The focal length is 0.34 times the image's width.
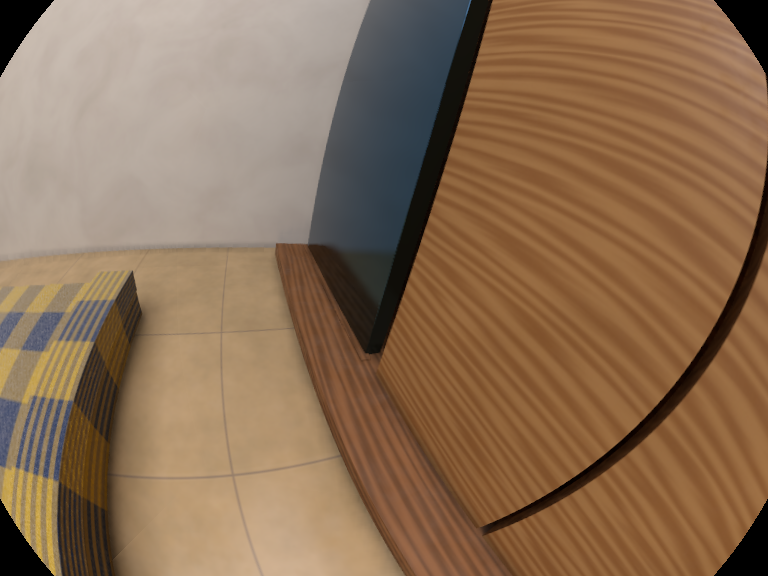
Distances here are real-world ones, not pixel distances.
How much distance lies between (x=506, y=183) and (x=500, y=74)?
0.19 metres

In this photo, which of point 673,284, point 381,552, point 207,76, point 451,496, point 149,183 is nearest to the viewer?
point 673,284

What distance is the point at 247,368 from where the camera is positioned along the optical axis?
24.71 inches

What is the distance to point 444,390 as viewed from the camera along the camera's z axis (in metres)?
0.45

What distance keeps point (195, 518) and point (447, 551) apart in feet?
1.53

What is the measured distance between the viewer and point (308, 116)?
39.79 inches

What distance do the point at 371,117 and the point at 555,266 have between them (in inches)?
25.96

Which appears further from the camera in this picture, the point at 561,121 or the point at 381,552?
the point at 381,552

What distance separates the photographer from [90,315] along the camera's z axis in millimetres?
339

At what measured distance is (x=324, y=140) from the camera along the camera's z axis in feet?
3.65

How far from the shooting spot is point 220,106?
2.617 ft

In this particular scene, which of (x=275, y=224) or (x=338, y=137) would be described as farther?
(x=275, y=224)

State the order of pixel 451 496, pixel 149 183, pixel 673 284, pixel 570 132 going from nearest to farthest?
pixel 673 284 → pixel 570 132 → pixel 451 496 → pixel 149 183

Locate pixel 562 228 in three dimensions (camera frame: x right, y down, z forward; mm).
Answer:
(212, -71, 259)

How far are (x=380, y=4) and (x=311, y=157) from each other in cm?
78.7

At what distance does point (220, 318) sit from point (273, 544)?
682mm

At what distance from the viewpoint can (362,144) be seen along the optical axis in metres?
0.71

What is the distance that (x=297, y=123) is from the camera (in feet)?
3.31

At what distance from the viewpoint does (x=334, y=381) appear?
612mm

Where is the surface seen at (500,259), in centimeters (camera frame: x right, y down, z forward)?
(16.3, -4.0, 34.3)

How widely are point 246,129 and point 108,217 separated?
2.719 feet

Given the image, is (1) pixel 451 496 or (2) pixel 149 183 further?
(2) pixel 149 183

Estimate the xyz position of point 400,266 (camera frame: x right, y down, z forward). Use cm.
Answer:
(3.8, -4.9, 60.4)
